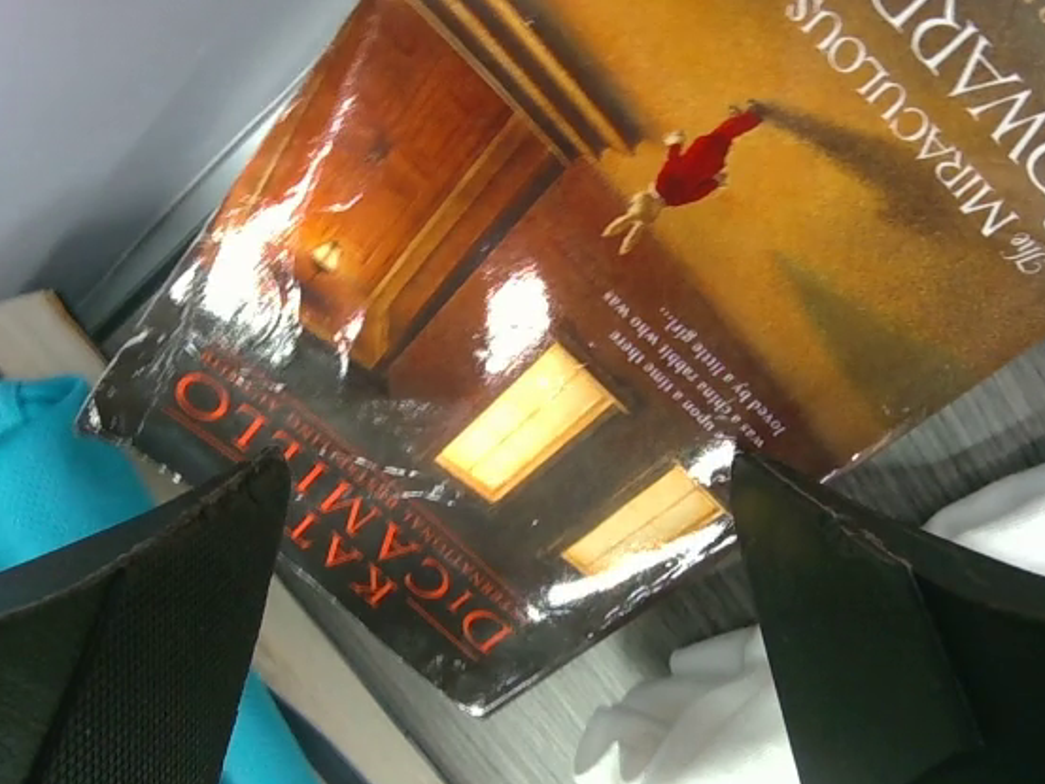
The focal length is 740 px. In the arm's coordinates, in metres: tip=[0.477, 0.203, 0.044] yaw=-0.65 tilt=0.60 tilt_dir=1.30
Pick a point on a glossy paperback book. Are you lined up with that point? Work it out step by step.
Glossy paperback book: pixel (647, 238)
Where the gripper would land if it went straight down: (529, 445)
Gap right in the picture ≈ 0.023 m
Gap up in the picture ≈ 0.046 m
Picture right, in the arm's axes = (cos(yaw), sin(yaw)) = (cos(-0.65), sin(-0.65)) = (0.796, -0.605)
Picture up, in the arm's axes = (-sin(yaw), cos(yaw)) = (0.605, 0.796)
Move = gap right × picture right + gap up × picture up = 0.023 × (0.796, -0.605) + 0.046 × (0.605, 0.796) = (0.046, 0.023) m
New position = tip + move = (0.477, 0.203) + (0.046, 0.023) = (0.523, 0.226) m
Distance to move = √(0.046² + 0.023²) = 0.051 m
Lined up (within 0.02 m)? 0.051 ≥ 0.02, so no
